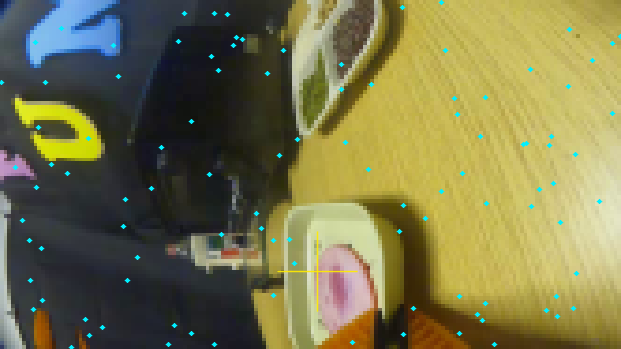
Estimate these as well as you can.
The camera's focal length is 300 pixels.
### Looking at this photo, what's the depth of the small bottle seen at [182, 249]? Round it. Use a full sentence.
In camera coordinates, the small bottle seen at [182, 249] has a depth of 70 cm.

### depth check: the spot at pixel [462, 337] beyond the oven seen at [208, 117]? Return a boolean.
False

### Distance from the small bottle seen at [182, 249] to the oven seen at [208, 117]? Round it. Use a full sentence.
The vector from the oven seen at [208, 117] to the small bottle seen at [182, 249] has a length of 53 cm.

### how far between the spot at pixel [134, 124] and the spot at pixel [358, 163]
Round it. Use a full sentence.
From the spot at pixel [134, 124] to the spot at pixel [358, 163] it is 24 cm.

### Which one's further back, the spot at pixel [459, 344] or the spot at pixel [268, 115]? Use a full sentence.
In terms of distance to the camera, between the spot at pixel [459, 344] and the spot at pixel [268, 115] the larger belongs to the spot at pixel [268, 115].

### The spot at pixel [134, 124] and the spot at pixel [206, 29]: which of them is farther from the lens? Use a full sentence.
Seen from the camera, of the spot at pixel [134, 124] and the spot at pixel [206, 29] the further one is the spot at pixel [206, 29].

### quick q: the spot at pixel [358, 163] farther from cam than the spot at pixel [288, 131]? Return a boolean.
False

